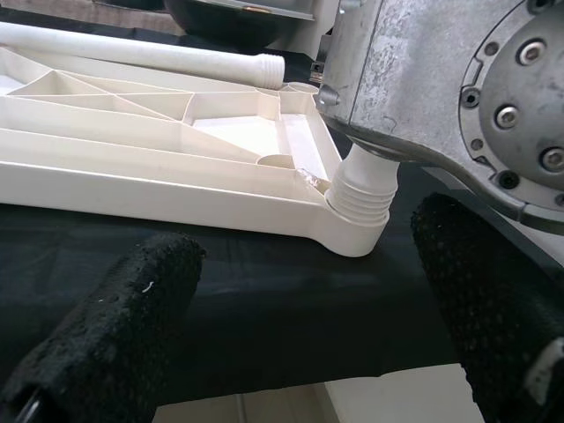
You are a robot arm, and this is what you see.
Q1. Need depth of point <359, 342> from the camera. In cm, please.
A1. roughly 26.0 cm

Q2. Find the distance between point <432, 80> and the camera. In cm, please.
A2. roughly 8.9 cm

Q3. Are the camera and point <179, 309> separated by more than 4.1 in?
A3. nope

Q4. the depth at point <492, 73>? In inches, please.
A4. roughly 3.1 in

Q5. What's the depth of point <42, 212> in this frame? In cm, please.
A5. roughly 23.6 cm

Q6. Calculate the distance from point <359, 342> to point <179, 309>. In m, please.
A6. roughly 0.206 m

